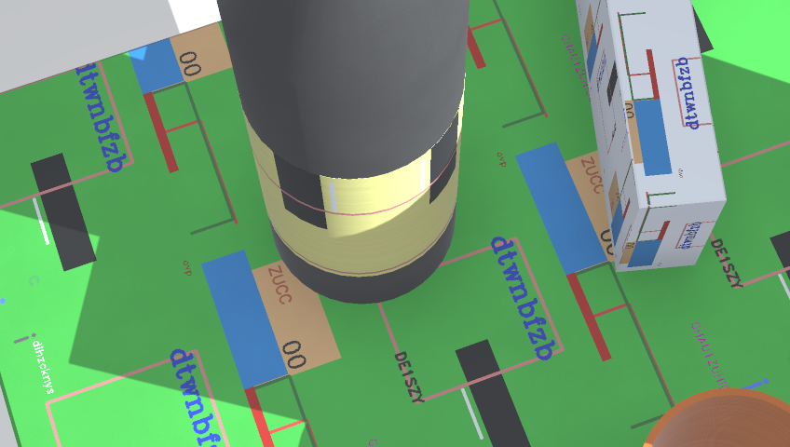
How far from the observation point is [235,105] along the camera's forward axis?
0.79 metres

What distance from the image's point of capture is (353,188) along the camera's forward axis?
2.022 ft

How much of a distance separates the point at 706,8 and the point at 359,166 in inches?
11.09

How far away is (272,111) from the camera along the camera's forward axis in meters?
0.57

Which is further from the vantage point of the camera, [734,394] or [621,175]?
[621,175]

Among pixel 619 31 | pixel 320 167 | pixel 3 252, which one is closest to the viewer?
pixel 320 167

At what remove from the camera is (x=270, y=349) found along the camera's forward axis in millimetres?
745

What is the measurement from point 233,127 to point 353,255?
5.09 inches

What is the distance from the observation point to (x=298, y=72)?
532mm

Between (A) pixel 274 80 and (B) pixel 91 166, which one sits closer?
(A) pixel 274 80

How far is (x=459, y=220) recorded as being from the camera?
767 mm

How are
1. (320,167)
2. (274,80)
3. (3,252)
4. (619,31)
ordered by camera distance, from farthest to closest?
(3,252) > (619,31) > (320,167) > (274,80)

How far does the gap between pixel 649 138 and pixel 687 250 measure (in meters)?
0.07

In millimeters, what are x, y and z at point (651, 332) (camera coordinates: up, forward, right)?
(-51, 746, 119)

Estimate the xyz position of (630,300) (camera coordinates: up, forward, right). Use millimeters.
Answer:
(-36, 752, 110)

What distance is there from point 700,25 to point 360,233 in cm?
23.9

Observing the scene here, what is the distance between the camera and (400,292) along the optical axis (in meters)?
0.75

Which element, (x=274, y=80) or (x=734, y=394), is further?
(x=734, y=394)

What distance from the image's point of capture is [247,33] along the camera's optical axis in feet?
1.76

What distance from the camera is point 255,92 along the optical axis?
567 millimetres

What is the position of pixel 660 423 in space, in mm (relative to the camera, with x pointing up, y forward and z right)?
(-77, 619, 102)

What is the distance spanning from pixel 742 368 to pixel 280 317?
0.21 meters

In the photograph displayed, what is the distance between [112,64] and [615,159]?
10.01 inches
